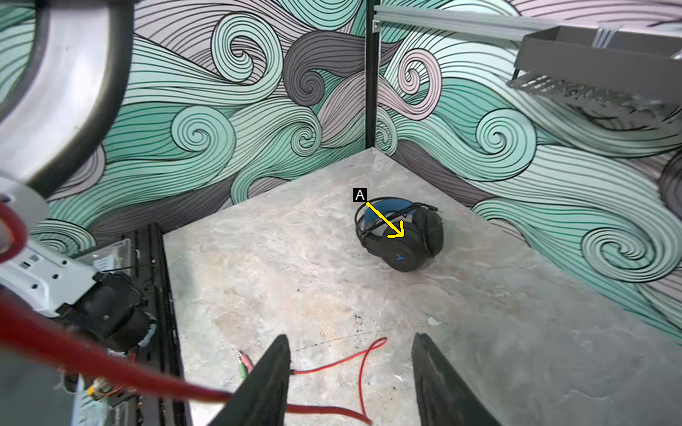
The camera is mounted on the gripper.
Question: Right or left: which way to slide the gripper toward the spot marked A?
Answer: right

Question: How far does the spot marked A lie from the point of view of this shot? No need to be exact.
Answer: roughly 474 mm

